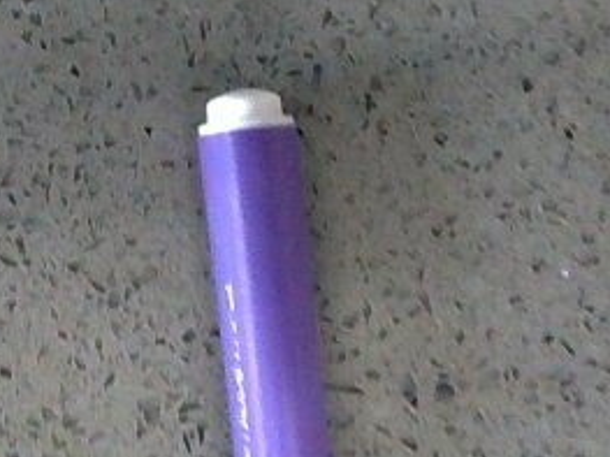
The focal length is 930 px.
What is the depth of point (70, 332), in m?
0.15
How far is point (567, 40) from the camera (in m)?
0.15
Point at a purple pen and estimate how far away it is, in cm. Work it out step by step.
Position in the image: (249, 142)
Edges: (234, 419), (323, 409)
Size in pixels = √((323 − 234)² + (419 − 409)²) = 90 px
Real size ≈ 1.4 cm
Depth = focal length × real size / size in pixels = 930 × 1.4 / 90 = 14.5 cm
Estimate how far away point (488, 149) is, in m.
0.15
